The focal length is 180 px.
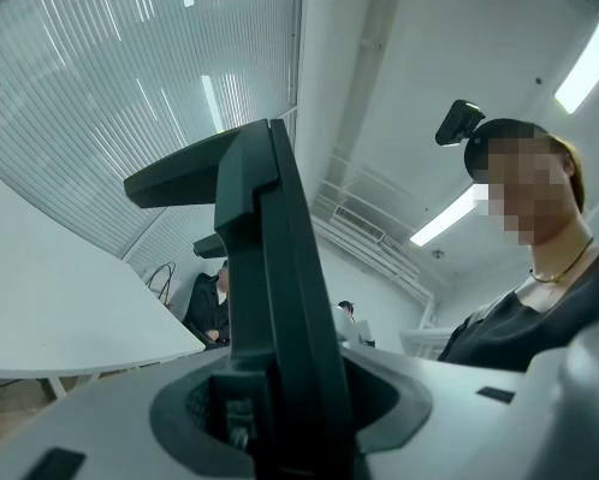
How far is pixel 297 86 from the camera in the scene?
110.1 cm

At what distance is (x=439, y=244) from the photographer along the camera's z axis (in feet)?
8.068

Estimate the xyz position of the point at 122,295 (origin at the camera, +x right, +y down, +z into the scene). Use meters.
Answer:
(-0.572, 0.170, 0.419)

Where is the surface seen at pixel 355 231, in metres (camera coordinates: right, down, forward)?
(0.884, -0.138, 2.835)

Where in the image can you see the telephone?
(270, 304)

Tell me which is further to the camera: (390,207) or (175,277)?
(390,207)

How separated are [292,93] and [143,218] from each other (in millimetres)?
1276

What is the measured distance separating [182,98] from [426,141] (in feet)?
7.375

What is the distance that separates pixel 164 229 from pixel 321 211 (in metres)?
2.729

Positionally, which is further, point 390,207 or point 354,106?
point 390,207

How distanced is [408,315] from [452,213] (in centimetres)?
215.4

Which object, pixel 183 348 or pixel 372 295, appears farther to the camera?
pixel 372 295

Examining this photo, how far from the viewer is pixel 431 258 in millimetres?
2765

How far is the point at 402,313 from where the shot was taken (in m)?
2.894

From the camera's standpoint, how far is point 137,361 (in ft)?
0.771

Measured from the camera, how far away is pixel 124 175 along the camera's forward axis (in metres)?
0.530

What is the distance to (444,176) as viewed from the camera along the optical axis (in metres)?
1.835

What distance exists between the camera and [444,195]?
1.994 meters
